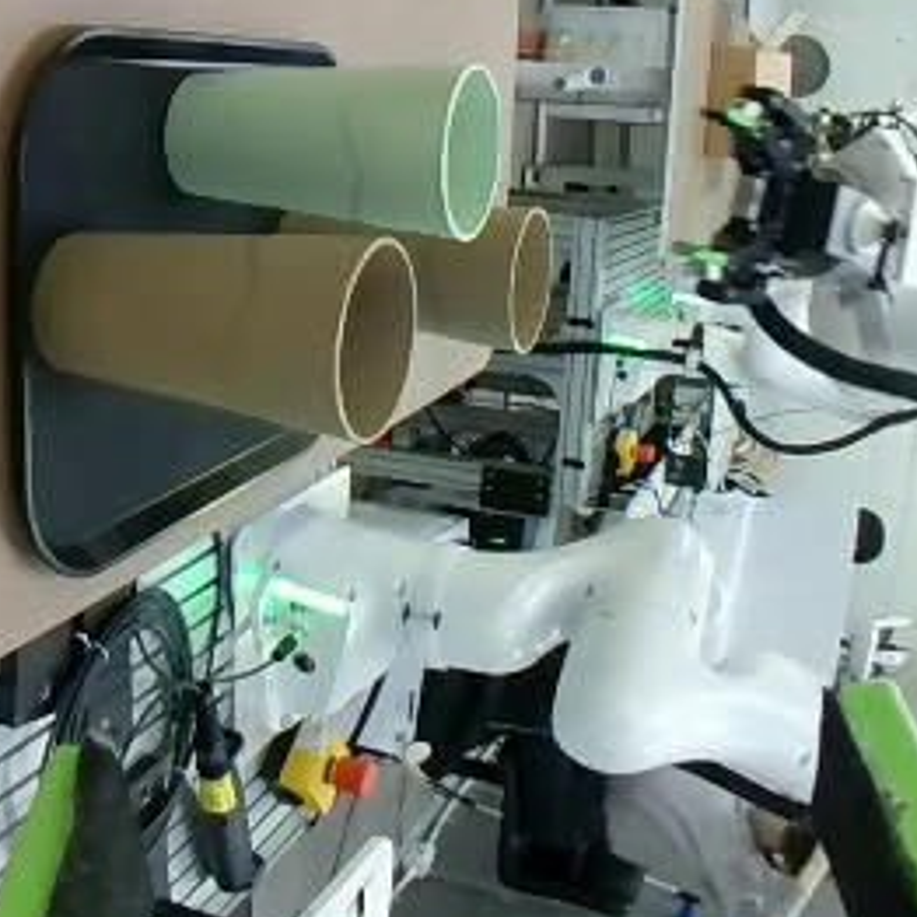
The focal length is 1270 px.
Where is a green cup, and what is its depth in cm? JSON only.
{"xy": [379, 148], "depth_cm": 58.5}
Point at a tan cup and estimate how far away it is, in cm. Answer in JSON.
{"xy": [288, 330], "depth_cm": 49.8}
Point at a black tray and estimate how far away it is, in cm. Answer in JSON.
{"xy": [117, 463], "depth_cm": 64.1}
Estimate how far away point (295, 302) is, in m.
0.50
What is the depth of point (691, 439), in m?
3.05
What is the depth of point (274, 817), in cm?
121.4
